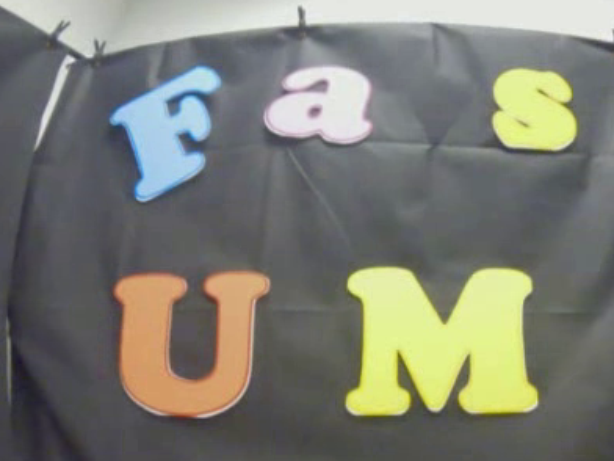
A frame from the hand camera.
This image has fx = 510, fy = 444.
- camera to pixel 334,370 distance pls
Answer in inches. A rough figure will do.
- 34 inches
- Give the depth of pixel 61,146 relative to the camera. Answer in inches. A rough figure will do.
- 43 inches
- Give me the range from the camera to pixel 398,388. Answer in inches. A rough figure will do.
- 33 inches
- the depth at pixel 550,121, in inches? A rough figure will do.
- 41 inches
- What is the distance between the camera and pixel 115,199, in inches? A rough figure will do.
- 42 inches
- Pixel 489,77 closer than 30 inches to the lens? Yes or no?
- no
